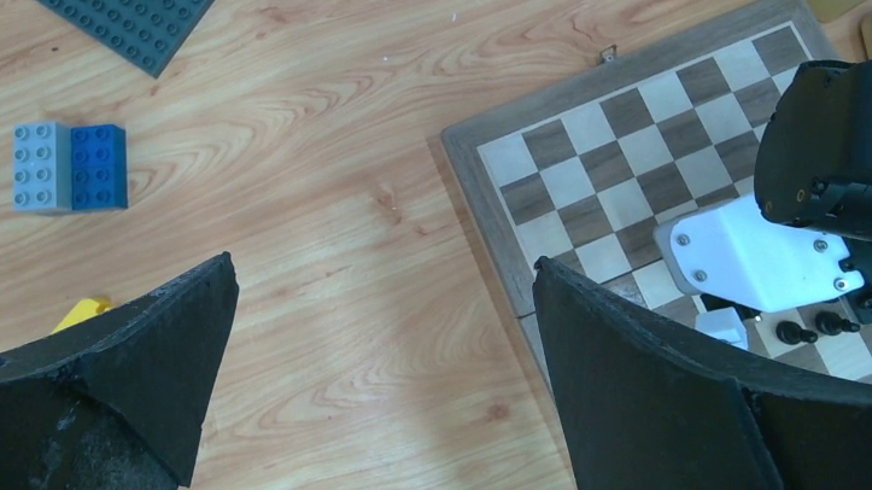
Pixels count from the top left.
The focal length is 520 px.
Quick one: lateral offset from the jaws to the black pawn at (794, 336)?
Answer:
Should be 271 mm right.
Report the distance the black pawn at (794, 336) lies ahead of the fingertips along the gripper's heading.
Answer:
Roughly 69 mm ahead of the tips.
